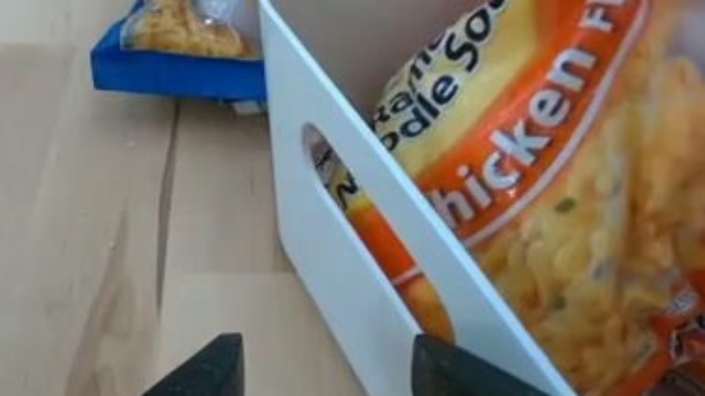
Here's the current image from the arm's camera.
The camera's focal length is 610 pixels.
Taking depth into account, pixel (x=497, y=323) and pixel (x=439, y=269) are 1.5 centimeters apart.
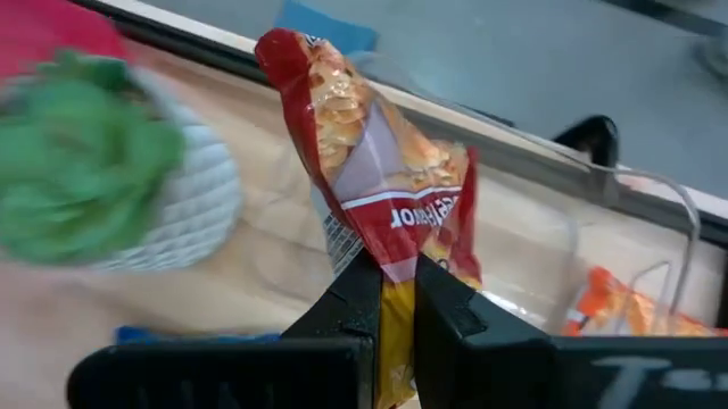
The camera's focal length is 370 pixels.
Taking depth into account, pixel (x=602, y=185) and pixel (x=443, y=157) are 29.0 centimeters apart.
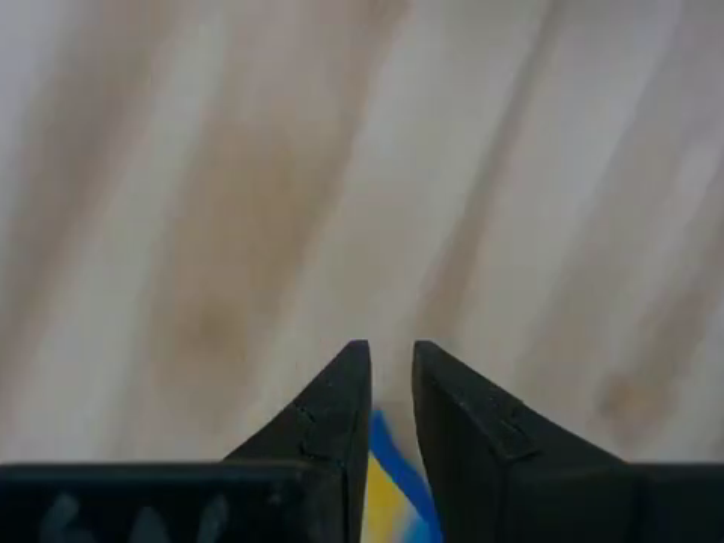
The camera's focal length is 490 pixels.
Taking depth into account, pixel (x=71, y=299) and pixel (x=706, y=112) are 23.7 centimeters apart.
